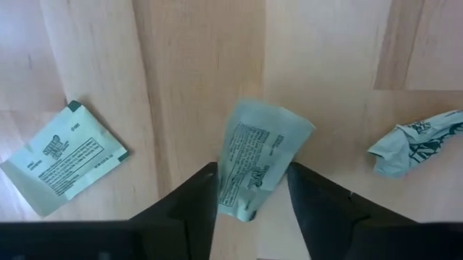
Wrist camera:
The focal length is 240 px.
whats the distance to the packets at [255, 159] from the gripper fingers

9 mm

